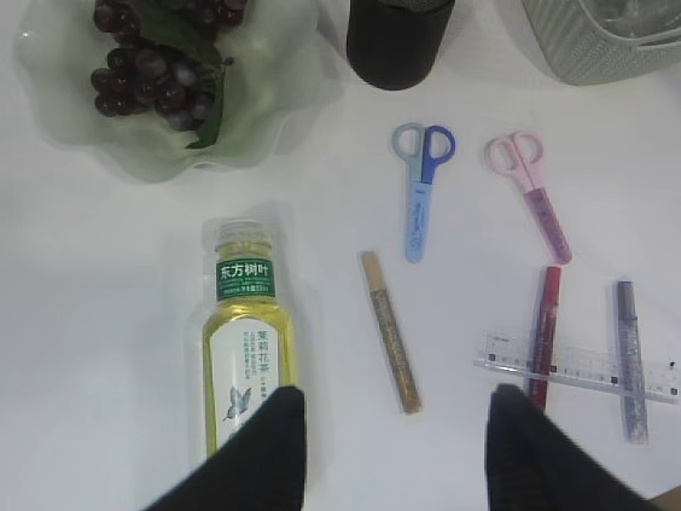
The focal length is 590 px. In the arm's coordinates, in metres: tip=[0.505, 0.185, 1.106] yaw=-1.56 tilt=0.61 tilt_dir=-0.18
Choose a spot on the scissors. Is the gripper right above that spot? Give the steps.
Scissors: pixel (423, 166)
Going straight down, the gripper lands at: (331, 414)
Error right in the image ≈ 0.070 m
Error up in the image ≈ 0.202 m
Image right, in the arm's axes = (cos(yaw), sin(yaw)) = (cos(-1.56), sin(-1.56)) = (0.011, -1.000)
Image up, in the arm's axes = (-sin(yaw), cos(yaw)) = (1.000, 0.011)
Move = error right · image right + error up · image up = 0.070 · (0.011, -1.000) + 0.202 · (1.000, 0.011) = (0.203, -0.068) m
Target = tip + move = (0.505, 0.185) + (0.203, -0.068) = (0.708, 0.117) m
Distance to move = √(0.203² + (-0.068)²) = 0.214 m
Lined up (within 0.02 m)? 0.214 ≥ 0.02, so no
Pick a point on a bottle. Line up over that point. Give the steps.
Bottle: pixel (248, 331)
Going straight down, the gripper lands at: (331, 414)
Error right in the image ≈ -0.059 m
Error up in the image ≈ 0.053 m
Image right, in the arm's axes = (cos(yaw), sin(yaw)) = (cos(-1.56), sin(-1.56)) = (0.011, -1.000)
Image up, in the arm's axes = (-sin(yaw), cos(yaw)) = (1.000, 0.011)
Move = error right · image right + error up · image up = -0.059 · (0.011, -1.000) + 0.053 · (1.000, 0.011) = (0.052, 0.060) m
Target = tip + move = (0.505, 0.185) + (0.052, 0.060) = (0.557, 0.245) m
Distance to move = √(0.052² + 0.060²) = 0.079 m
Lined up before moving (within 0.02 m)? 0.079 ≥ 0.02, so no
